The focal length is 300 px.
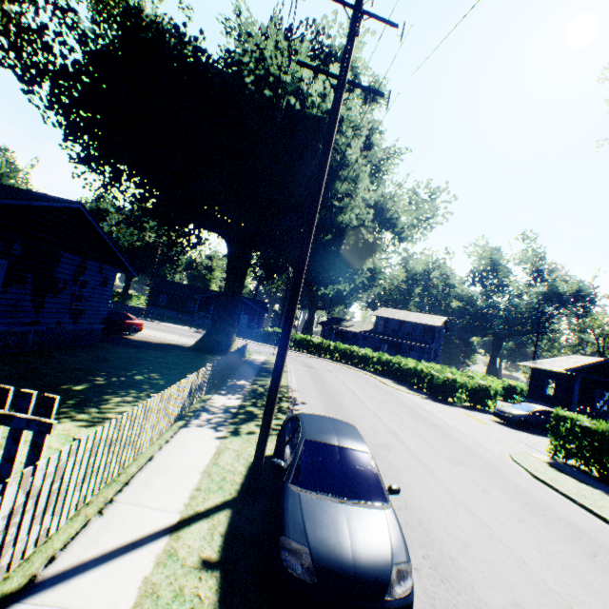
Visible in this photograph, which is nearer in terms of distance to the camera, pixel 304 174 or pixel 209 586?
pixel 209 586

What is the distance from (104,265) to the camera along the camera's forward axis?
16.8m

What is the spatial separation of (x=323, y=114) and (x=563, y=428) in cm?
1889

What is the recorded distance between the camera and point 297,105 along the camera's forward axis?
15578 millimetres

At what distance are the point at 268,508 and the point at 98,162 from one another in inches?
956

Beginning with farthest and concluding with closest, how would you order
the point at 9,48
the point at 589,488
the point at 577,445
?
1. the point at 9,48
2. the point at 577,445
3. the point at 589,488

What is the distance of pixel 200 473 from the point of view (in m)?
6.31

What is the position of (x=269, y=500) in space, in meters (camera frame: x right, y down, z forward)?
(-0.67, 3.79, 5.89)

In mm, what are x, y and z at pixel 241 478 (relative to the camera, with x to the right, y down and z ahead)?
(-1340, 3678, 6449)

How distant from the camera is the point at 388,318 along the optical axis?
173 feet

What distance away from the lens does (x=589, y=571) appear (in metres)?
6.00

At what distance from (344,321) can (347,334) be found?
504 centimetres

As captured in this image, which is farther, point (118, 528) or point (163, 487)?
point (163, 487)

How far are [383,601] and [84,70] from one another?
23.3 meters

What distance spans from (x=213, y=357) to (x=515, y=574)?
1917 centimetres

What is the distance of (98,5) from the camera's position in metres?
13.3

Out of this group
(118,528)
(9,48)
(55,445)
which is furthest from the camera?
(9,48)

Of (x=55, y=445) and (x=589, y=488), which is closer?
(x=55, y=445)

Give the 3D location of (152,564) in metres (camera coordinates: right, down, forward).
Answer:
(-1.97, 3.37, 3.95)

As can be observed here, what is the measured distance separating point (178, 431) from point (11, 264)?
9.56m

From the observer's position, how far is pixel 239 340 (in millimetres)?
38719

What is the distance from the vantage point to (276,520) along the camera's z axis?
415cm

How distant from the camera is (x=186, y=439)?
25.3ft
